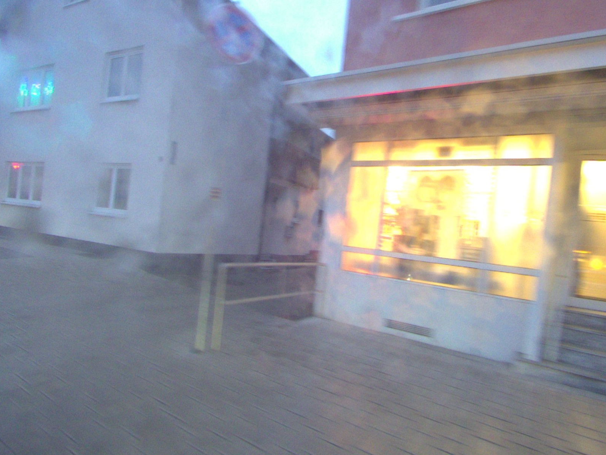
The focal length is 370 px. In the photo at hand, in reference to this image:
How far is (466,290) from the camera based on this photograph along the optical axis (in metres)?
5.09

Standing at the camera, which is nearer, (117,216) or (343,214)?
(343,214)

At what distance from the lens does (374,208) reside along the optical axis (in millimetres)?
5972

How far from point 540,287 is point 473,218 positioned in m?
1.24

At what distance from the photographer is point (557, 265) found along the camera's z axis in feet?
17.1

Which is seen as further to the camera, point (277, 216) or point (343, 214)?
point (277, 216)

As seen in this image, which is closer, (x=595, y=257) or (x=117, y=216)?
(x=595, y=257)

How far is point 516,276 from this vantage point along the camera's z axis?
4.80 meters

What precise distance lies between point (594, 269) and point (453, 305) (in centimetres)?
348

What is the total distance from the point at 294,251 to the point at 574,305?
9763mm

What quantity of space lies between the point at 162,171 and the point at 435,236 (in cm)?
613

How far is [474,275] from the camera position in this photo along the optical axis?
5.11 m

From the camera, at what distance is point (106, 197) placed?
9.97 meters

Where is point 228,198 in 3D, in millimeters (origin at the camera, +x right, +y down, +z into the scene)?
(-2083, -769, 10492)

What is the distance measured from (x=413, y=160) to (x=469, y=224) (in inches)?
47.1

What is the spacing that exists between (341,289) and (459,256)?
1878 mm

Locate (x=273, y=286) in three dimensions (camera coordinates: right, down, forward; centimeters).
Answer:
(-78, 149, 981)

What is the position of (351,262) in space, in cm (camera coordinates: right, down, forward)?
(81, 56, 619)

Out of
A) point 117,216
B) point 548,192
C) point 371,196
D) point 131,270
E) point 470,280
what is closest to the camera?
point 548,192

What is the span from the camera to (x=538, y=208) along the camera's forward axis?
4727 mm

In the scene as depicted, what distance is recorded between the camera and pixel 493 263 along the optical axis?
4.98m

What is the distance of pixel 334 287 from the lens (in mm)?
6151

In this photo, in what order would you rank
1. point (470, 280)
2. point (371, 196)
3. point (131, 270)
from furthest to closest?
point (131, 270), point (371, 196), point (470, 280)
